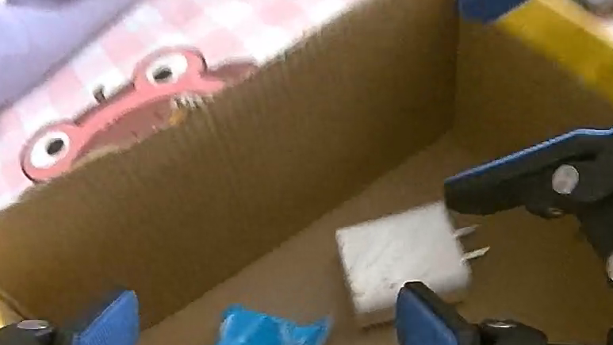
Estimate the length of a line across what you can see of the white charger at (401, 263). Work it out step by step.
True size ≈ 5.4 cm
Endpoints: (346, 280), (463, 246)
Size in pixels = √((463 − 346)² + (280 − 246)²) = 122 px
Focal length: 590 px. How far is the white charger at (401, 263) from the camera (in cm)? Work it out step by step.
Distance from the camera = focal length × true size ÷ size in pixels = 590 × 5.4 ÷ 122 = 26.1 cm
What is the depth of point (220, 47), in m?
0.406
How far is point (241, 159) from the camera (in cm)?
24.0
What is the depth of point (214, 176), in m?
0.236
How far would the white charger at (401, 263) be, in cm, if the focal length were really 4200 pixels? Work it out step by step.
Distance from the camera = focal length × true size ÷ size in pixels = 4200 × 5.4 ÷ 122 = 185.9 cm
